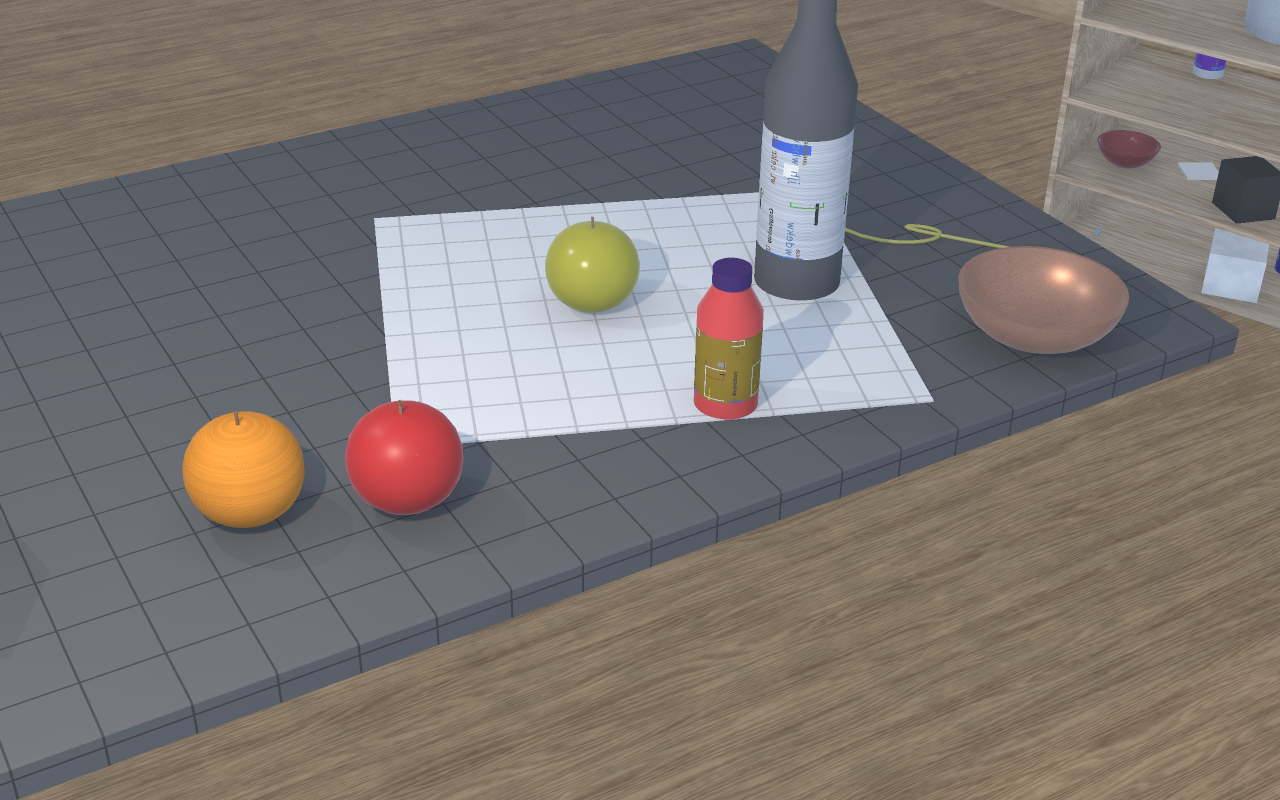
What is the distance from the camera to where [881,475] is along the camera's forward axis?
1286 mm

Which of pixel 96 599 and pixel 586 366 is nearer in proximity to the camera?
pixel 96 599

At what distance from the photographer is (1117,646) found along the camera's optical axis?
7.090 feet

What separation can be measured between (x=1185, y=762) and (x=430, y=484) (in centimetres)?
120.0

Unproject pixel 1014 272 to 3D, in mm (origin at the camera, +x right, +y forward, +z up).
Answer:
(324, 1460, 110)

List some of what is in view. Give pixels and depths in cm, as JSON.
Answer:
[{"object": "bottle", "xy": [728, 343], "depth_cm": 127.1}]

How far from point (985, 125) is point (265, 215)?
7.251 ft

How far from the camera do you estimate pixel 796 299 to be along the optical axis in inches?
57.55

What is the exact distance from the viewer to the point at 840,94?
136.3 centimetres

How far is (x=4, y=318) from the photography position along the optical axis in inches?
55.99

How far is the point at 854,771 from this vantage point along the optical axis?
6.478ft

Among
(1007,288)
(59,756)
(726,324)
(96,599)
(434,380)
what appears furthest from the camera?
(1007,288)

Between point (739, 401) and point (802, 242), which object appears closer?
point (739, 401)

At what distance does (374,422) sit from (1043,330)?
1.768 ft

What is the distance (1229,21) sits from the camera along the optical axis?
2.786m

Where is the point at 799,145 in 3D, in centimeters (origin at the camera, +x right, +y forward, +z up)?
(13.1, 138.2, 20.8)

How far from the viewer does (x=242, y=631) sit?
1.101 m

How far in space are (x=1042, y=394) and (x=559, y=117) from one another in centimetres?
65.8
